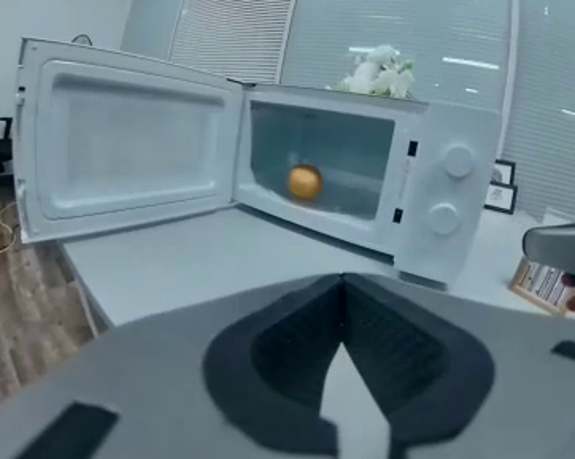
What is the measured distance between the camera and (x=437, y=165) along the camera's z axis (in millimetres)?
252

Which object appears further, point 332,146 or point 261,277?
point 332,146

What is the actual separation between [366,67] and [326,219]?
0.965 feet

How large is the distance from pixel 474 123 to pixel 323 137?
0.459 meters

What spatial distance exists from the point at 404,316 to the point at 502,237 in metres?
0.641

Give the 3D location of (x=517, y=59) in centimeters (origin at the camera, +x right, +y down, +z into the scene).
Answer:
(89.5, -61.9, 50.5)

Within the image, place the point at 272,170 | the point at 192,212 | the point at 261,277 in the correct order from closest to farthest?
the point at 261,277 < the point at 192,212 < the point at 272,170

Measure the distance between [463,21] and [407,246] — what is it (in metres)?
1.030

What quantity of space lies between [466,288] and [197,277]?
14.53 inches

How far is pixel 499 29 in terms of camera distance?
0.489m

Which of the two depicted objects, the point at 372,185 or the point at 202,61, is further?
the point at 202,61

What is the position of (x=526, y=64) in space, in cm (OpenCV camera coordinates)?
(93.3, -59.5, 49.2)

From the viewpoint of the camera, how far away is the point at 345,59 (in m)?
0.875

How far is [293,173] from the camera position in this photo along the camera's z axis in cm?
43.7

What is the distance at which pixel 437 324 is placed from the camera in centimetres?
6.8

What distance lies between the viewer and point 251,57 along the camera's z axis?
1129mm

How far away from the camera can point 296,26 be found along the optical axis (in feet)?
3.070

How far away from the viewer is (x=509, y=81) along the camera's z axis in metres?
0.559

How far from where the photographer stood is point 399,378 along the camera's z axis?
7.9 cm

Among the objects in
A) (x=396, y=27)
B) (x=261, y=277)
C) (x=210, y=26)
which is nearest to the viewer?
(x=261, y=277)

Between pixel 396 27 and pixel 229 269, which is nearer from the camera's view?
pixel 229 269

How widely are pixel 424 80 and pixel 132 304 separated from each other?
1.098m

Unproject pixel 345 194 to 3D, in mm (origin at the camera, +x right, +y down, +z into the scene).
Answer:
(130, -76, 531)
